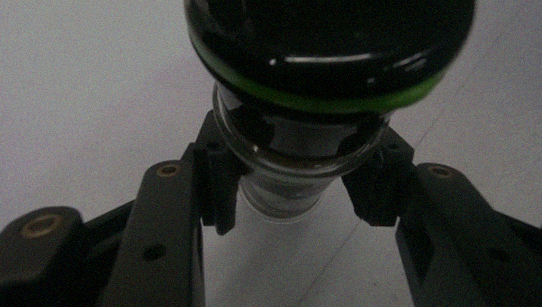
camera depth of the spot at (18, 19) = 196 mm.
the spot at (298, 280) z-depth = 145 mm.
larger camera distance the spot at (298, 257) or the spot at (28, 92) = The spot at (28, 92).
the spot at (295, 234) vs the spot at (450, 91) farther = The spot at (450, 91).
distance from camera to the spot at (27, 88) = 177 mm.
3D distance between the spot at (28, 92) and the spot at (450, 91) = 283 mm.
